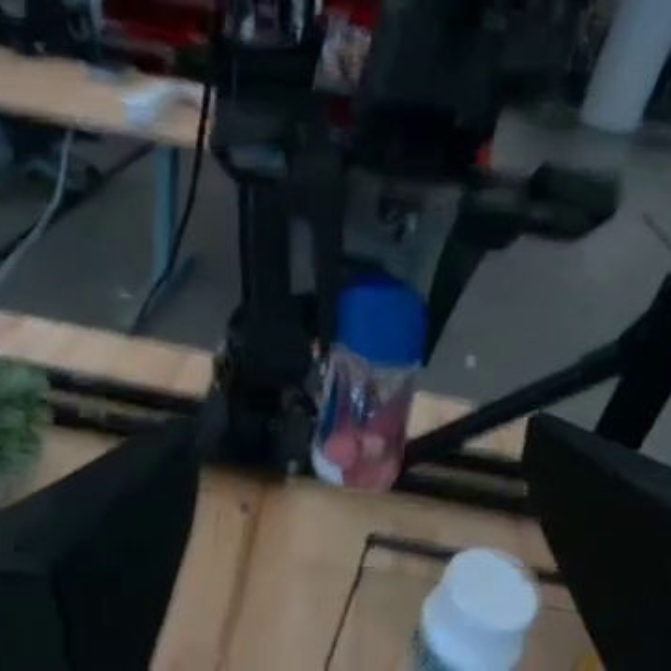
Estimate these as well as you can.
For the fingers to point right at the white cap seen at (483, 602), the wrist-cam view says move down.
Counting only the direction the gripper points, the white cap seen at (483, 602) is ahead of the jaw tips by 12.2 centimeters.
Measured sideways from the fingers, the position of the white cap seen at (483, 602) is 6.5 centimeters right.
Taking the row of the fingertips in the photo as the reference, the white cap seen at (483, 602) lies below it.
